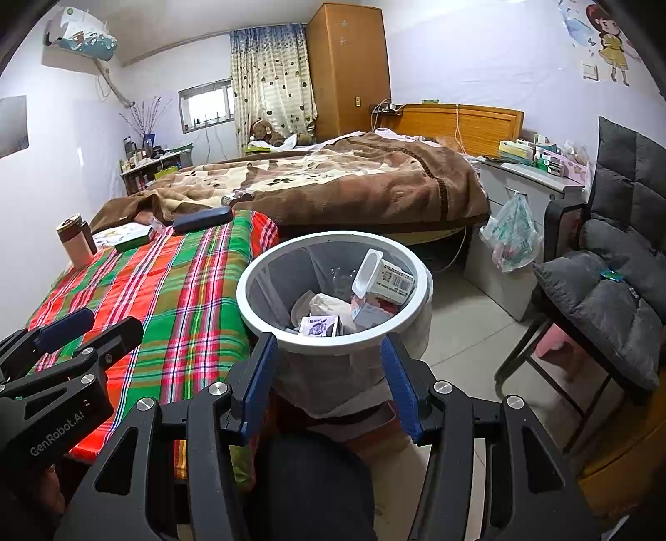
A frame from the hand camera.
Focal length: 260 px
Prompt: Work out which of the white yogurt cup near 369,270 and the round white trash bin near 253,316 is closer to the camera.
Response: the round white trash bin

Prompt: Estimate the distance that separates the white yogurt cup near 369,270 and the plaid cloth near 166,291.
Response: about 0.287 m

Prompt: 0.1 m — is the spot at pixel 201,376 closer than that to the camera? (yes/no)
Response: no

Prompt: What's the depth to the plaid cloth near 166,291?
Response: about 0.318 m

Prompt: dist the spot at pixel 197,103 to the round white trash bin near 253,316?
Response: about 3.005 m

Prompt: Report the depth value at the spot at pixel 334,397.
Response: about 0.268 m

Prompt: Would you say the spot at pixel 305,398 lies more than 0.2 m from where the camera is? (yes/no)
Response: yes

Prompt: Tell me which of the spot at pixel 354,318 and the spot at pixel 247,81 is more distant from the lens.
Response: the spot at pixel 247,81

